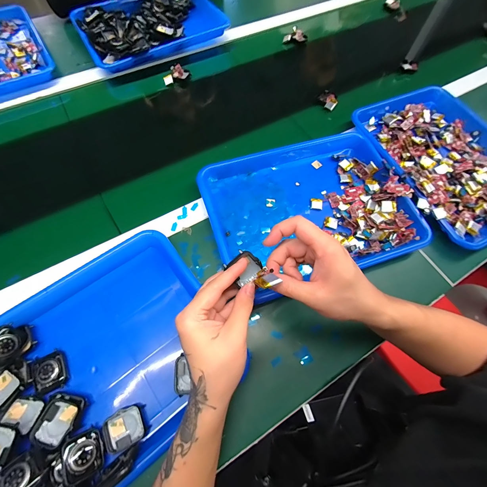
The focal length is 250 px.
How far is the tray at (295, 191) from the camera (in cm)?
41.9
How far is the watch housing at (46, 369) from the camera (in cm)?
31.0
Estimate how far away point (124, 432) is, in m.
0.282
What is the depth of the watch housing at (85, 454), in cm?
26.7
